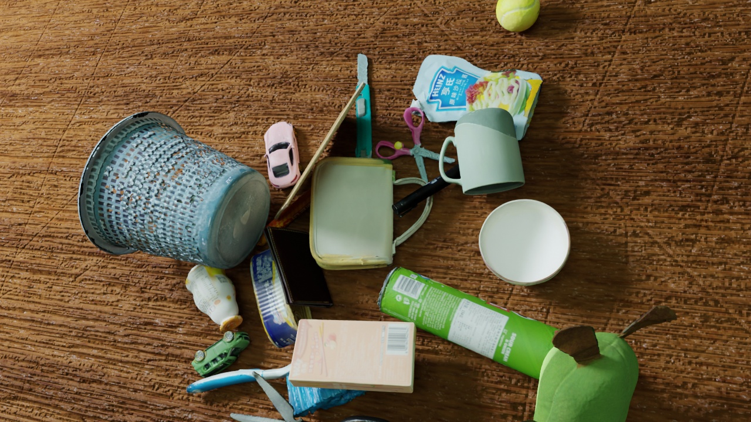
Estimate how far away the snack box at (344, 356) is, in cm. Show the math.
Edges: (292, 353), (414, 358)
True size parallel to the image plane ~ 15.7 cm
Size in the image = sqrt((414 - 292)**2 + (358 - 353)**2) = 122 px
Focal length ~ 540 px
Distance = focal length * true size / size in the image = 540 * 15.7 / 122 = 69.5 cm
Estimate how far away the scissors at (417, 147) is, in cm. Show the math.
Edges: (412, 103), (383, 158)
True size parallel to the image plane ~ 9.5 cm
Size in the image = sqrt((412 - 383)**2 + (158 - 103)**2) = 62 px
Distance = focal length * true size / size in the image = 540 * 9.5 / 62 = 82.7 cm
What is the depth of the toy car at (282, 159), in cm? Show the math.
Edges: (277, 122), (286, 187)
True size parallel to the image plane ~ 10.9 cm
Size in the image = sqrt((286 - 277)**2 + (187 - 122)**2) = 66 px
Distance = focal length * true size / size in the image = 540 * 10.9 / 66 = 89.2 cm
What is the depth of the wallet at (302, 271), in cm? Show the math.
Edges: (285, 228), (311, 306)
True size parallel to the image plane ~ 11.8 cm
Size in the image = sqrt((311 - 285)**2 + (306 - 228)**2) = 82 px
Distance = focal length * true size / size in the image = 540 * 11.8 / 82 = 77.7 cm
